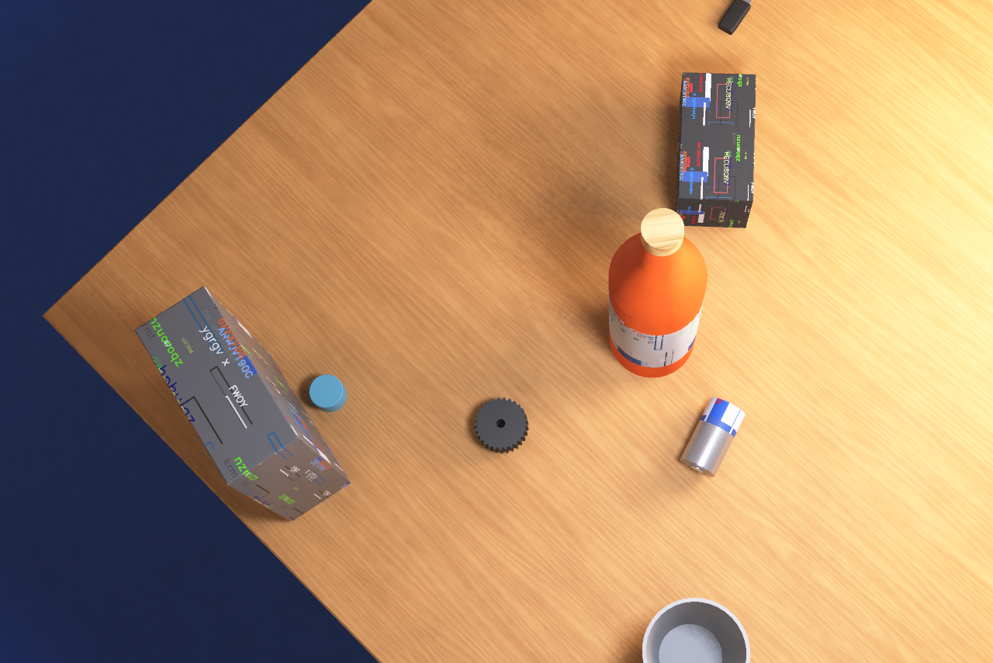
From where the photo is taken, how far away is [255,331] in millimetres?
1324

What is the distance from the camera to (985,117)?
4.333ft

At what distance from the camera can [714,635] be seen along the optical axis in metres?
1.220

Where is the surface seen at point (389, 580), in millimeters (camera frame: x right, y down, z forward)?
(-93, 216, 1258)

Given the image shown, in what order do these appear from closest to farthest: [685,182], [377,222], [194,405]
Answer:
1. [194,405]
2. [685,182]
3. [377,222]

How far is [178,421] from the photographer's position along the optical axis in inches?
51.53

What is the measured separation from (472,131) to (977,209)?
465mm

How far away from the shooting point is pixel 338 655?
6.586 ft

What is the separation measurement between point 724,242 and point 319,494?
1.400 feet

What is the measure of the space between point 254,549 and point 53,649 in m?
0.314

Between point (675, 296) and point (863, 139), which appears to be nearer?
point (675, 296)

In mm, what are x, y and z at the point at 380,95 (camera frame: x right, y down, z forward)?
(-110, -224, 1374)

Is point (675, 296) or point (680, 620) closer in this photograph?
point (675, 296)

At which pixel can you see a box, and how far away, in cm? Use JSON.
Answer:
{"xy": [716, 149], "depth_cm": 125.5}

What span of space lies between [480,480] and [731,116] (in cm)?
38.7

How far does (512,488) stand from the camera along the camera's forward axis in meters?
1.269

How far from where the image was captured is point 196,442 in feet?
4.273

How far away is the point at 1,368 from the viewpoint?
2153 millimetres
